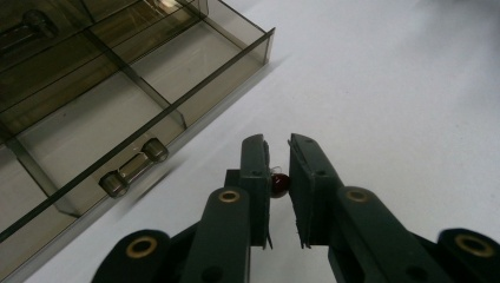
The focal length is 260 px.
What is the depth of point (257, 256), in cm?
12.8
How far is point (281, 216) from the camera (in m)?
0.137
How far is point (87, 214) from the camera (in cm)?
13.2
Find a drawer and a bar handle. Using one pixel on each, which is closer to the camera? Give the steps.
Drawer: at (89, 111), depth ≈ 15.8 cm
Bar handle: at (132, 166), depth ≈ 12.7 cm
Compare the depths: 12.7 < 15.8
Closer: bar handle
